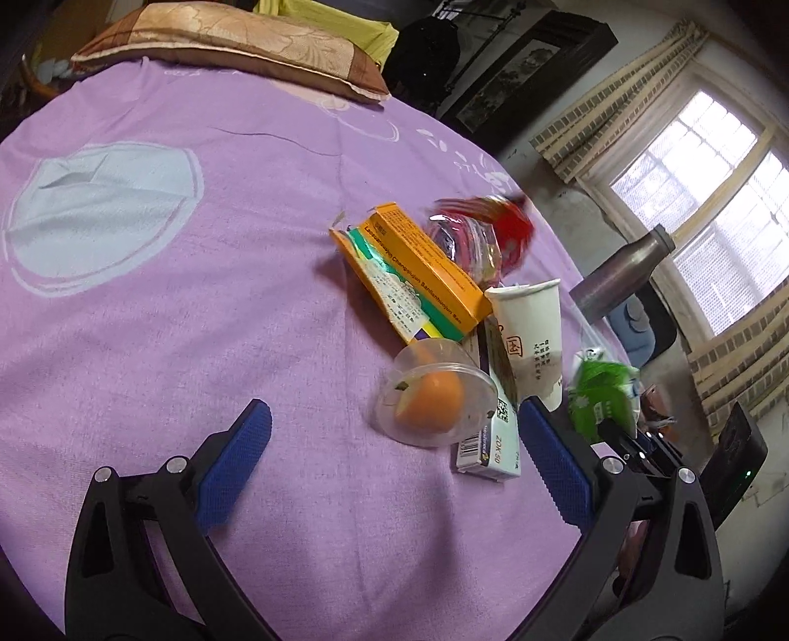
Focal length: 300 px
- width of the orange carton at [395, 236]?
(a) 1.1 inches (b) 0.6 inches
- a
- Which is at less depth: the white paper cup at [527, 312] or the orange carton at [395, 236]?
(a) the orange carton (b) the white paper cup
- b
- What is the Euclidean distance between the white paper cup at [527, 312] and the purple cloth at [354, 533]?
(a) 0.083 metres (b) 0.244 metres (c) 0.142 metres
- c
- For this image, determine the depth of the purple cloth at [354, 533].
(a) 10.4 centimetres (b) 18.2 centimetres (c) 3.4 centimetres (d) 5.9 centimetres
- a
